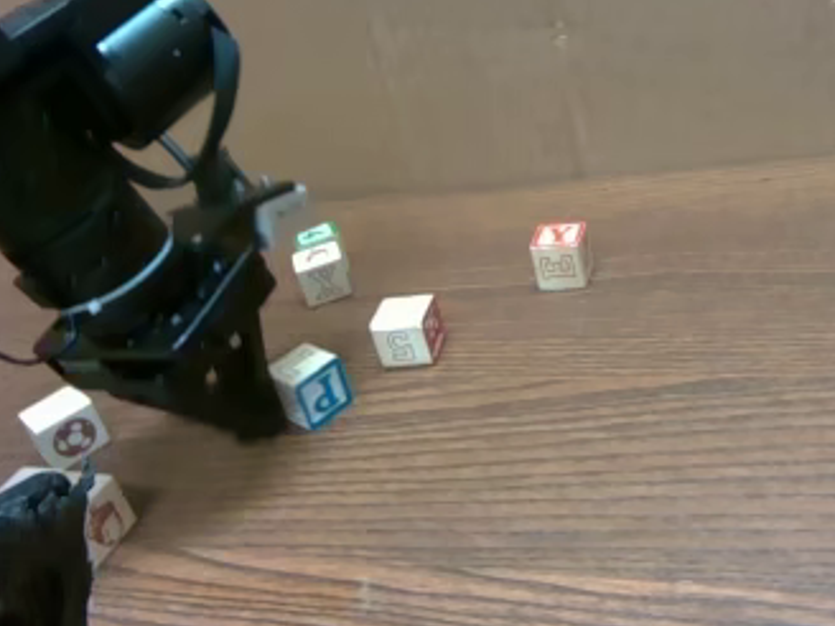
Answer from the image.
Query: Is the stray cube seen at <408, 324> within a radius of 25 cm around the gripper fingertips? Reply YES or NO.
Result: NO
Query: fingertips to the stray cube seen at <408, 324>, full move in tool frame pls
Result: left 6.4 cm, down 16.8 cm and forward 31.2 cm
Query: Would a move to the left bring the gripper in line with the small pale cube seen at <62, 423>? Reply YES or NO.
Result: YES
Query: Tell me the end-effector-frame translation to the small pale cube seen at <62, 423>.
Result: left 24.5 cm, down 20.8 cm and forward 27.5 cm
